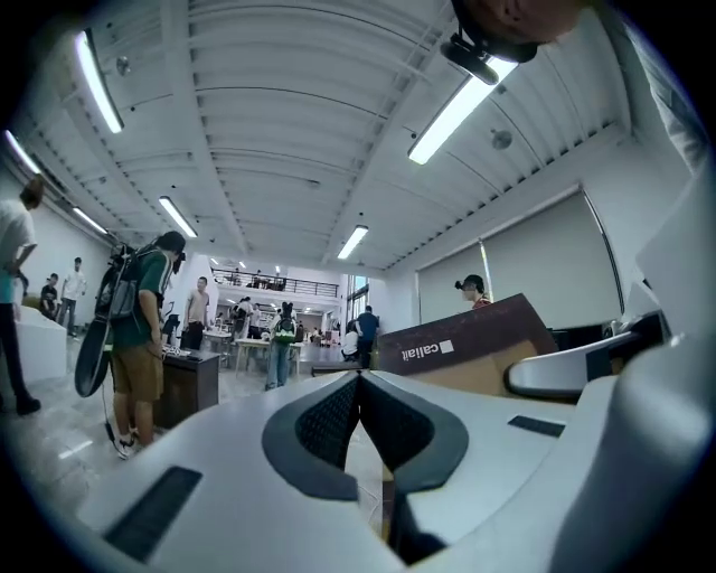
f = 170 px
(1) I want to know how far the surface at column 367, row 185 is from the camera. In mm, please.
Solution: 2021
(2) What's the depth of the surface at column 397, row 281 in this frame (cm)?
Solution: 451.7
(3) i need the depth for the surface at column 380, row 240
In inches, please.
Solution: 139.0
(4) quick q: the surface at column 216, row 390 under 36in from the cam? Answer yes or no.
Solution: No.
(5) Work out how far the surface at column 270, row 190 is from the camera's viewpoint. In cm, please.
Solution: 217.8
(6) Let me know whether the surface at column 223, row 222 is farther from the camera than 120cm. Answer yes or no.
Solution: Yes.
